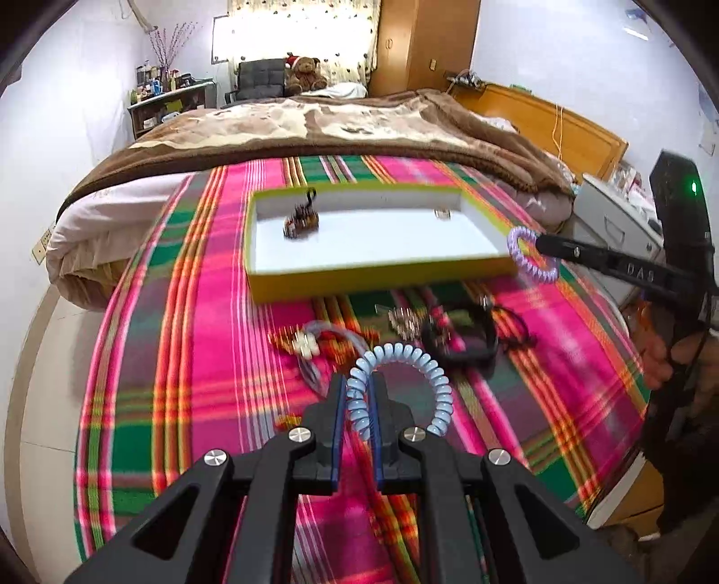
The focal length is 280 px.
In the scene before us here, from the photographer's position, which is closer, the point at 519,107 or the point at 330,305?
the point at 330,305

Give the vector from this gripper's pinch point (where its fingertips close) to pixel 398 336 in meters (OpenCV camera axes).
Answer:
(0.033, -0.014, 0.075)

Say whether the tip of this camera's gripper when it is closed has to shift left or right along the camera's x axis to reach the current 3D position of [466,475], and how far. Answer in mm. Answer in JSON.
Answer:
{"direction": "right", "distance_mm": 30}

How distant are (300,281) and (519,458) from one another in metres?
0.203

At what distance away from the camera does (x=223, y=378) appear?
167mm

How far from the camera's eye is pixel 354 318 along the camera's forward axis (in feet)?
0.700

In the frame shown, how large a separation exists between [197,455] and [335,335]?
4.83 inches

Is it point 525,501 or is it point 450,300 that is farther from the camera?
point 450,300

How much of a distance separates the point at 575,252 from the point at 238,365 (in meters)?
0.254

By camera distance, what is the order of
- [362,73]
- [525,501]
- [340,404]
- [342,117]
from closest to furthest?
[525,501] → [340,404] → [342,117] → [362,73]

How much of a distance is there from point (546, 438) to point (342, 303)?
195mm

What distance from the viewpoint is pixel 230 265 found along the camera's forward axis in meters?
0.239

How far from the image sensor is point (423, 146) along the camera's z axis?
1.978 feet

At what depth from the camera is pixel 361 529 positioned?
11.4 centimetres

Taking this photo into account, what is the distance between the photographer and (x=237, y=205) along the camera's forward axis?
0.316 m

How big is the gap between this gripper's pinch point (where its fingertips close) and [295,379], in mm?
59

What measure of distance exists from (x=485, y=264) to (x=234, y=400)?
24.2 cm

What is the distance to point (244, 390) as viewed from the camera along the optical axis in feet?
0.537

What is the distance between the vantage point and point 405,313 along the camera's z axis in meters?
0.220

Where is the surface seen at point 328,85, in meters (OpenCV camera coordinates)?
(-0.243, -2.024, 1.887)

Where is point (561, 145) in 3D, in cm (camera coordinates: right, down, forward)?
(107.2, -85.5, 94.4)

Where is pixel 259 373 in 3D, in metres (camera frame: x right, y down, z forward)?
(-0.063, 0.042, 0.174)

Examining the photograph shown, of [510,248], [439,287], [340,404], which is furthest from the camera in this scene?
[439,287]

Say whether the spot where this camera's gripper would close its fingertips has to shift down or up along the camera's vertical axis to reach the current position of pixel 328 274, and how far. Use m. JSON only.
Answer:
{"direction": "up", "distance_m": 0.061}

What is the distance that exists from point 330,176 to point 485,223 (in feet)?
0.779

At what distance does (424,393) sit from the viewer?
0.176 m

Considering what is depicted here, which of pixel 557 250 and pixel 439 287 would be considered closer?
pixel 557 250
